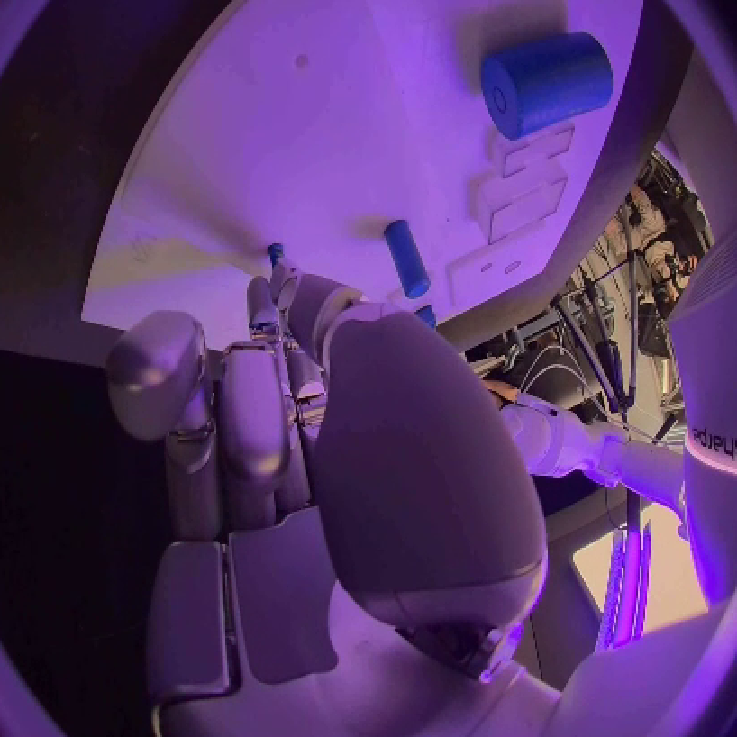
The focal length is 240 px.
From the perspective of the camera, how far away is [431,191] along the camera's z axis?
138 millimetres

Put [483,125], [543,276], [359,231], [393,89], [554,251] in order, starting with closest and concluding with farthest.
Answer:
[393,89]
[483,125]
[359,231]
[554,251]
[543,276]

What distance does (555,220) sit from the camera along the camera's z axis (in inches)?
7.95

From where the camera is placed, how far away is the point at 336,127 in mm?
83

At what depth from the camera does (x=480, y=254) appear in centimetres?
21.5

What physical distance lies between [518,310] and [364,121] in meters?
0.560

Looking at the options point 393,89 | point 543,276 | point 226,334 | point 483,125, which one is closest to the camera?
point 393,89

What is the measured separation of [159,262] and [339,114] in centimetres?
11.5

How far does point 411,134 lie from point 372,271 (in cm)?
10.1

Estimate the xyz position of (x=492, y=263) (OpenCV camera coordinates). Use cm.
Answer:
(13.8, -9.0, 23.7)

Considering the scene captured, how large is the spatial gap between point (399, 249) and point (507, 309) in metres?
0.431

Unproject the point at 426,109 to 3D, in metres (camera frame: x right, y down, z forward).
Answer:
(0.029, -0.097, 0.087)

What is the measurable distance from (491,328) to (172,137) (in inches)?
25.55

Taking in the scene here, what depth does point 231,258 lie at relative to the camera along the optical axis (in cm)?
12.1

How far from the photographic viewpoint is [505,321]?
1.857 ft

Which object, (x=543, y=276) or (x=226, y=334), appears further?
(x=543, y=276)

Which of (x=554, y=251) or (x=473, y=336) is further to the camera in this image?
(x=473, y=336)

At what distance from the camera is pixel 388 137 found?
9.5 centimetres

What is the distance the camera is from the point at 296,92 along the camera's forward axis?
0.210 feet

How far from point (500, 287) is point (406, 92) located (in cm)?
29.9

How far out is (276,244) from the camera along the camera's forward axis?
12.5 cm

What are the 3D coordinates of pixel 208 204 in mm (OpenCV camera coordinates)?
(-74, -61, 86)

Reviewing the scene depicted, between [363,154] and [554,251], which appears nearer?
[363,154]
